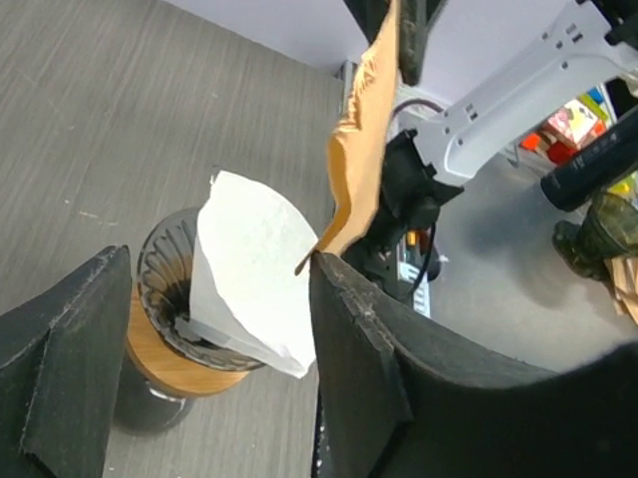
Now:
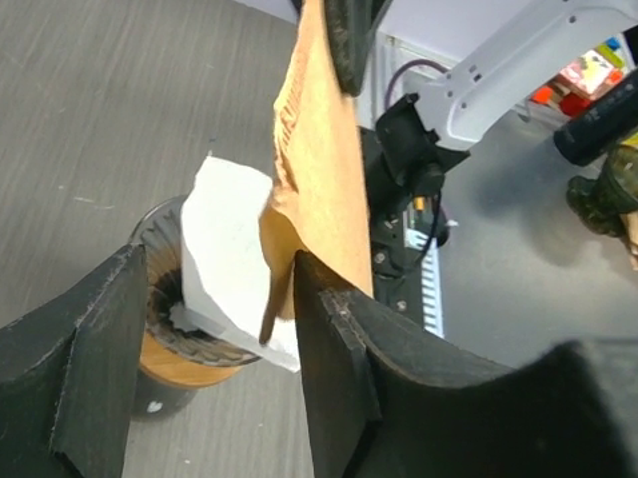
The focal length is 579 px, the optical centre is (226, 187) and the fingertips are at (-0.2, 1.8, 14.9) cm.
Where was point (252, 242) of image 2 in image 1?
[258, 255]
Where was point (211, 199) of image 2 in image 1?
[222, 212]
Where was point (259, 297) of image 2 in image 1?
[264, 306]
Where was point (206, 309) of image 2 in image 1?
[213, 317]
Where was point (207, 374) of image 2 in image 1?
[211, 381]
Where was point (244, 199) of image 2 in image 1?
[252, 214]
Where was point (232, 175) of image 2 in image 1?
[243, 190]
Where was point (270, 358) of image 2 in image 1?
[275, 365]
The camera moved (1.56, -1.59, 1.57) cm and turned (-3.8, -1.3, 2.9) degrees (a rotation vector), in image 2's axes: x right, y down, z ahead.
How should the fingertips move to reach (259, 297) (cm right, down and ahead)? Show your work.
Same point in image 1: (264, 306)
Lens distortion: small
Without the rotation = (264, 306) rotated by (3.8, 1.3, -2.9) degrees = (282, 264)
Shift in y = 264 - 297 = -33 px
Pixels from centre = 264 - 187 = 77 px
Depth = (focal length * move down - pixels from centre * move ahead) / shift = (579 * (-1.59) - 77 * 1.57) / (-33) = (-920.61 - 120.89) / (-33) = -1041.5 / (-33) = 31.6 cm
Right of the camera = (x - centre x) * depth / focal length = (259 - 226) * 31.6 / 579 = 1.8 cm
Down from the camera = (y - centre y) * depth / focal length = (297 - 187) * 31.6 / 579 = 6.0 cm
Offset = (right, down, depth) - fingertips = (1.8, 6.0, 31.6) - (-0.2, 1.8, 14.9) = (2.0, 4.2, 16.7) cm
Between the fingers? no
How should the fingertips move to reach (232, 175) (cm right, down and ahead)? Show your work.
Same point in image 1: (243, 190)
Lens distortion: small
Without the rotation = (243, 190) rotated by (3.8, 1.3, -2.9) degrees = (255, 150)
Shift in y = 150 - 175 = -25 px
Pixels from centre = 150 - 187 = -37 px
Depth = (focal length * move down - pixels from centre * move ahead) / shift = (579 * (-1.59) - (-37) * 1.57) / (-25) = (-920.61 - (-58.09)) / (-25) = -862.52 / (-25) = 34.5 cm
Right of the camera = (x - centre x) * depth / focal length = (232 - 226) * 34.5 / 579 = 0.4 cm
Down from the camera = (y - centre y) * depth / focal length = (175 - 187) * 34.5 / 579 = -0.7 cm
Offset = (right, down, depth) - fingertips = (0.4, -0.7, 34.5) - (-0.2, 1.8, 14.9) = (0.6, -2.5, 19.6) cm
Between the fingers? no
